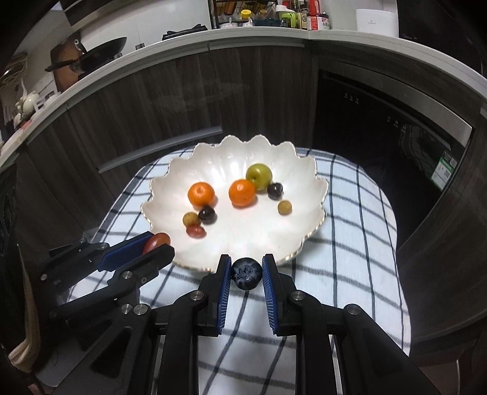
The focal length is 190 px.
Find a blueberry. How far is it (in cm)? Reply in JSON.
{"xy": [247, 273], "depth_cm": 11.2}
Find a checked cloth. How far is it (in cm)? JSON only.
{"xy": [359, 243], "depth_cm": 24.9}
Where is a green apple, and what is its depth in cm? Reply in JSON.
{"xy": [259, 175], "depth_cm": 31.1}
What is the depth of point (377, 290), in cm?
19.4
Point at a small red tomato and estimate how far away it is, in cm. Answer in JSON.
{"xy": [194, 231], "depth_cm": 27.7}
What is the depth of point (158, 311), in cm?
6.9
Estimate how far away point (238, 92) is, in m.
0.59
